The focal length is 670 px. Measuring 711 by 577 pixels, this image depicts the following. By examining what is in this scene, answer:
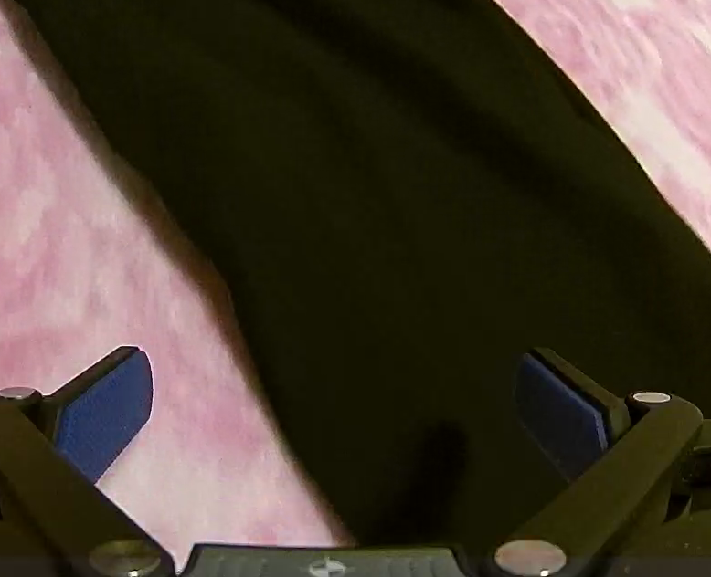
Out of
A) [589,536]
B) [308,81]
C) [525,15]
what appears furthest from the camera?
[525,15]

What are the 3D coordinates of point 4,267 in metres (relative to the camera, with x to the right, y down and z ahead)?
(-0.088, -0.003, 0.154)

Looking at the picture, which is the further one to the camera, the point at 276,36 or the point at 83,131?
the point at 276,36

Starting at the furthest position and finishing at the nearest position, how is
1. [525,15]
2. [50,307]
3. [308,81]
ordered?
[525,15], [308,81], [50,307]

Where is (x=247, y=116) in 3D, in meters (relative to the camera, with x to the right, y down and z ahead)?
(-0.033, -0.053, 0.203)

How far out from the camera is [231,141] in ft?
0.646

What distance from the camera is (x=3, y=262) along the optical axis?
0.155 metres

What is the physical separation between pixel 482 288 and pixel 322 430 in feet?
0.208

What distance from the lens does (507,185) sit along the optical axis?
0.718 feet

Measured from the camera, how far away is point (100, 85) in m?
0.186

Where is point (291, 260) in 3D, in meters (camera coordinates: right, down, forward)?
(-0.017, -0.007, 0.183)

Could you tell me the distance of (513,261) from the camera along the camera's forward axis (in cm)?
20.5

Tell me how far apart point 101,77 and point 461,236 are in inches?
4.69

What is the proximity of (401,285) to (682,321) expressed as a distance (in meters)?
0.110

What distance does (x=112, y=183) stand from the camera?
17.8cm

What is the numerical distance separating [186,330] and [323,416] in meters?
0.041

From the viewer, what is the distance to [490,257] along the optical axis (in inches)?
7.99

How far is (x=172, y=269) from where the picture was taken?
175 millimetres

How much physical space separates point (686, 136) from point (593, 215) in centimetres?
15.5

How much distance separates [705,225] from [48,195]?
0.942 ft

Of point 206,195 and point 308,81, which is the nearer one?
point 206,195

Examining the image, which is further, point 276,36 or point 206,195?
point 276,36

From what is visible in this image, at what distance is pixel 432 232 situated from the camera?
0.198 meters
